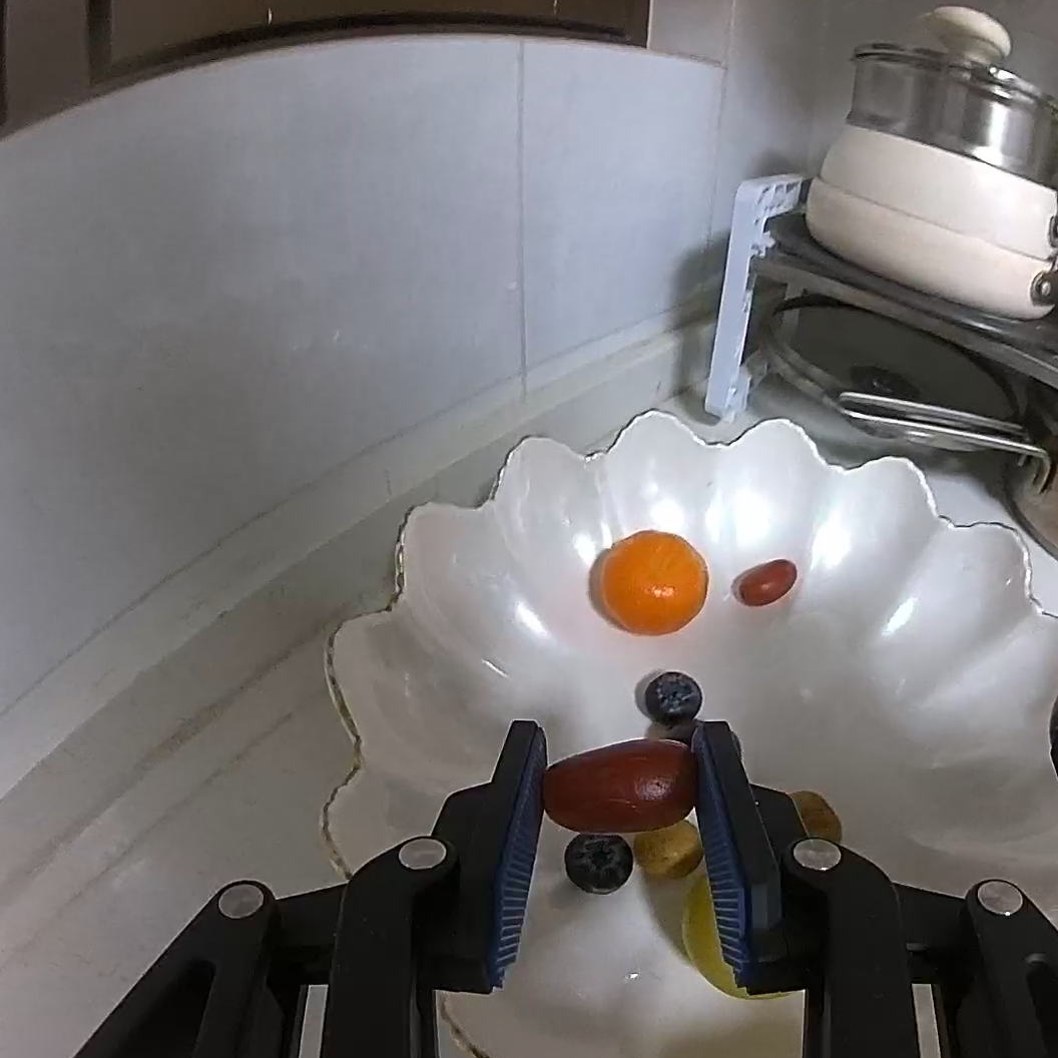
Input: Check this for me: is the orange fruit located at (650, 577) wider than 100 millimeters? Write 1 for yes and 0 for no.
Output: 0
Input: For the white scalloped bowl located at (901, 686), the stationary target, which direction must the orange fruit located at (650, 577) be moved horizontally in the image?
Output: right
